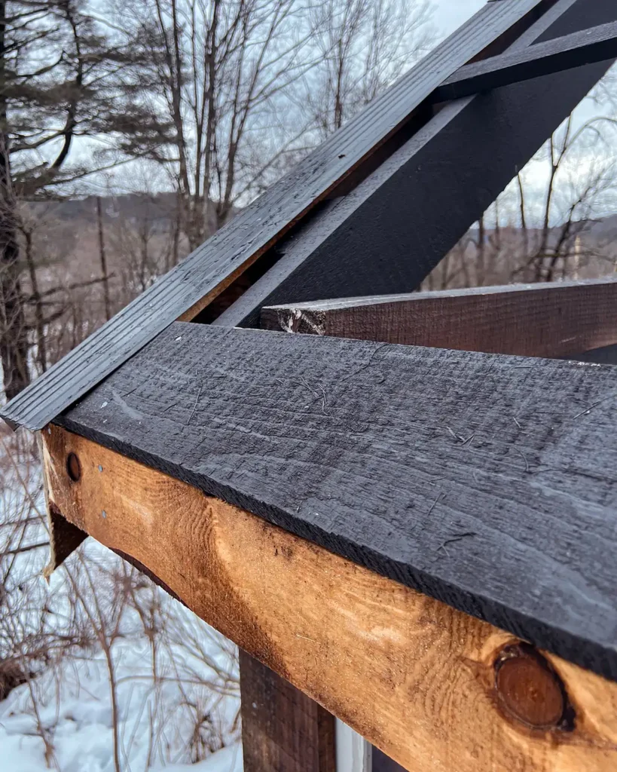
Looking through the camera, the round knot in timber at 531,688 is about 13.0 in away.
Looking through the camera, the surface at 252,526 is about 16.7 in away.
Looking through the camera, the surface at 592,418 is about 13.4 in away.
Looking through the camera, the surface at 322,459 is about 15.1 in away.
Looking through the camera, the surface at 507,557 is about 12.6 in away.
